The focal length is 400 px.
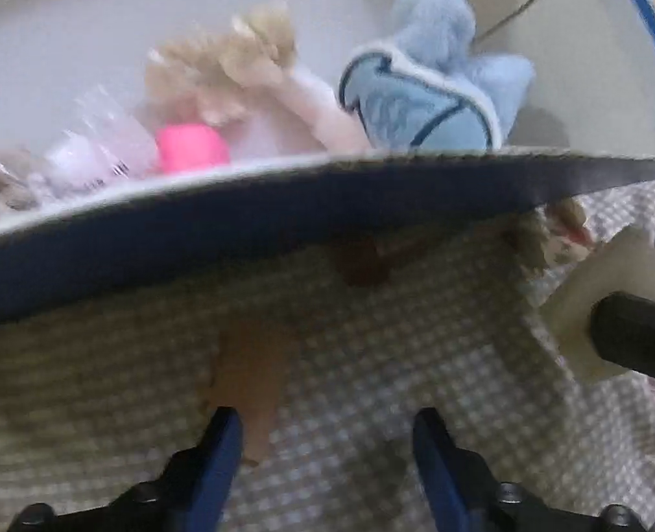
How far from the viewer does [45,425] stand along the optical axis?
0.361 ft

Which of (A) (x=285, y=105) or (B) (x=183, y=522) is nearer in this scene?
(B) (x=183, y=522)

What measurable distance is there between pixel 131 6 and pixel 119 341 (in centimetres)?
17.0

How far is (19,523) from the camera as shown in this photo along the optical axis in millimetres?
55

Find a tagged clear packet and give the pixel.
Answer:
(1, 180)

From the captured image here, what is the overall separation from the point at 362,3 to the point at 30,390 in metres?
0.248

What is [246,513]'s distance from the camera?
0.360 ft

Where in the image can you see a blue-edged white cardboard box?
(267, 205)

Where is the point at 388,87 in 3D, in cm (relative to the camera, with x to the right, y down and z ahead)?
(2.0, -5.9, 12.0)

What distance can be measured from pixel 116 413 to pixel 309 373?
71 millimetres

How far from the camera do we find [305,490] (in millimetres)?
117

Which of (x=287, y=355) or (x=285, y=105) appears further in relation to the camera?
(x=285, y=105)

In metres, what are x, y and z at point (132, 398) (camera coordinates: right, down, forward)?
(-0.068, 0.045, 0.122)

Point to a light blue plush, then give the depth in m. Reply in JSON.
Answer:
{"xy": [428, 82], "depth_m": 0.121}

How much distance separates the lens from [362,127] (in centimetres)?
13.9

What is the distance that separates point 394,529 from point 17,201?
0.606 feet

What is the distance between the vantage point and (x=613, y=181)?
0.377 ft

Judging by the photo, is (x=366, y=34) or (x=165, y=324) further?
(x=366, y=34)

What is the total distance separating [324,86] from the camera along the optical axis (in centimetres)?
15.2

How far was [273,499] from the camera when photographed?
0.373 ft
